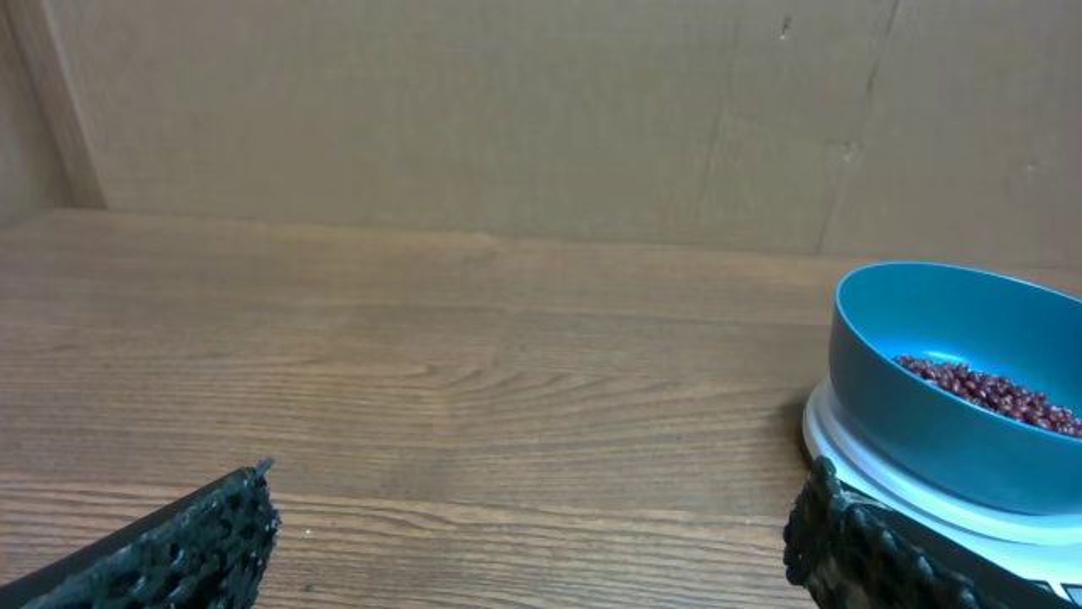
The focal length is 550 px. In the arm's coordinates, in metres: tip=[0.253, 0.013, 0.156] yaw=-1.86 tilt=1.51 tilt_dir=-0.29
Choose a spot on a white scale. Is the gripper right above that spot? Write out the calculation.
White scale: at (1032, 543)
Where the gripper would land: below the image
Offset right in the image: about 0.247 m
Offset up in the image: about 0.108 m
Image right, in the arm's axes = (cos(yaw), sin(yaw)) = (cos(-1.86), sin(-1.86)) = (-0.285, -0.958)
Image up, in the arm's axes = (-sin(yaw), cos(yaw)) = (0.958, -0.285)
Move = offset right * image right + offset up * image up = 0.247 * (-0.285, -0.958) + 0.108 * (0.958, -0.285) = (0.033, -0.267) m
Target = tip + move = (0.253, 0.013) + (0.033, -0.267) = (0.286, -0.254) m
Distance to move = sqrt(0.033^2 + (-0.267)^2) = 0.269 m
Lined up (within 0.02 m)? 0.269 >= 0.02, so no
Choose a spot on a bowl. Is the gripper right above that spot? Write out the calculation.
Bowl: at (925, 310)
Where the gripper would land: below the image
Offset right in the image: about 0.259 m
Offset up in the image: about 0.248 m
Image right, in the arm's axes = (cos(yaw), sin(yaw)) = (cos(-1.86), sin(-1.86)) = (-0.285, -0.958)
Image up, in the arm's axes = (-sin(yaw), cos(yaw)) = (0.958, -0.285)
Move = offset right * image right + offset up * image up = 0.259 * (-0.285, -0.958) + 0.248 * (0.958, -0.285) = (0.164, -0.319) m
Target = tip + move = (0.253, 0.013) + (0.164, -0.319) = (0.417, -0.306) m
Distance to move = sqrt(0.164^2 + (-0.319)^2) = 0.359 m
Lined up (within 0.02 m)? 0.359 >= 0.02, so no
